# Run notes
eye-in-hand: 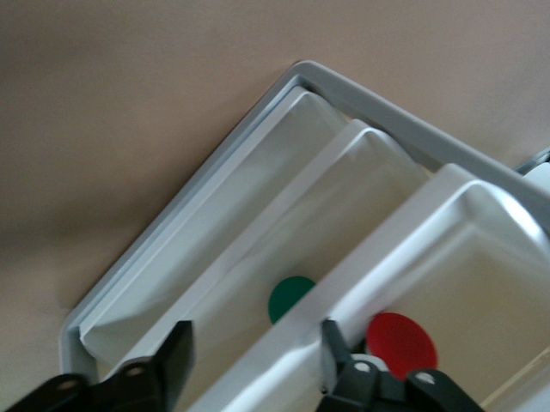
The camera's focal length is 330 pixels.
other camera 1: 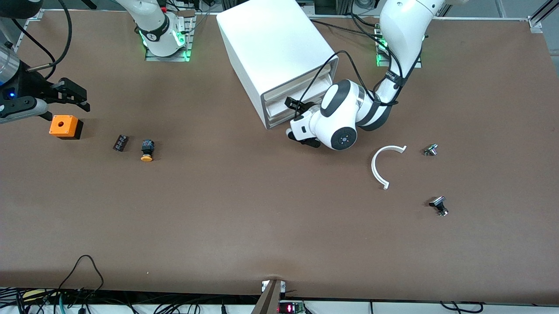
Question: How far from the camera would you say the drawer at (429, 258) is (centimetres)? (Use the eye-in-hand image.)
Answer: 16.9 cm

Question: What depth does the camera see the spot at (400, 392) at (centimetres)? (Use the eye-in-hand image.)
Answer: 10.5 cm

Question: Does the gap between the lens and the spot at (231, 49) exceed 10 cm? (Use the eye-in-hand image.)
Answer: yes

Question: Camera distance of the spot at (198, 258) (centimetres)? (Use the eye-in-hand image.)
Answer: 26.3 cm

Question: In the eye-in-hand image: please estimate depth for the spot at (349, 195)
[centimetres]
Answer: 19.1 cm

